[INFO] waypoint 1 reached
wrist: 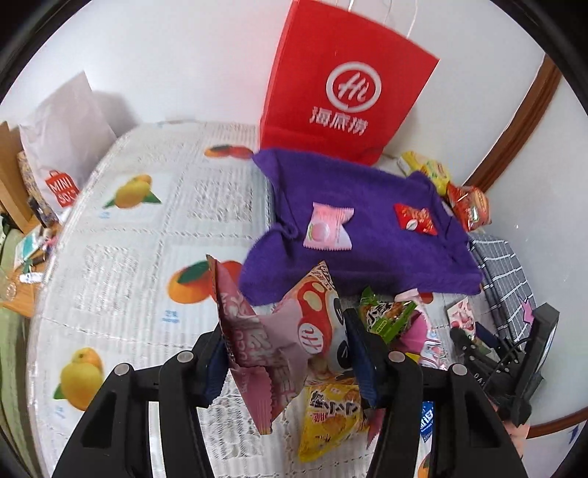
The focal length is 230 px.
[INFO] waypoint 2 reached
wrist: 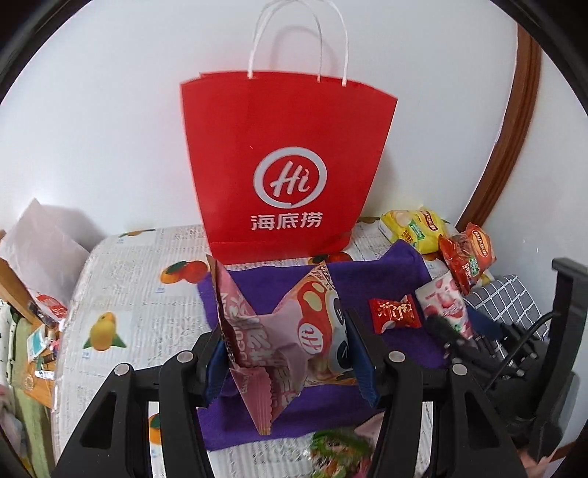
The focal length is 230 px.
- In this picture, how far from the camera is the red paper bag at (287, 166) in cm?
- 23.4 centimetres
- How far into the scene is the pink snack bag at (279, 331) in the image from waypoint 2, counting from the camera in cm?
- 8.0 centimetres
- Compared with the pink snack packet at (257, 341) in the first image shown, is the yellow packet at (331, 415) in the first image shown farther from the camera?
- yes
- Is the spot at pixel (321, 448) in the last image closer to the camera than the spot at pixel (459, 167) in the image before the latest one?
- yes
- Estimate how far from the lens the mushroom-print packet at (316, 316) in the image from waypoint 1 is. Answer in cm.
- 8.9 centimetres
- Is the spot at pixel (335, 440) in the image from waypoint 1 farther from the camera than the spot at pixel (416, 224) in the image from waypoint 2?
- no
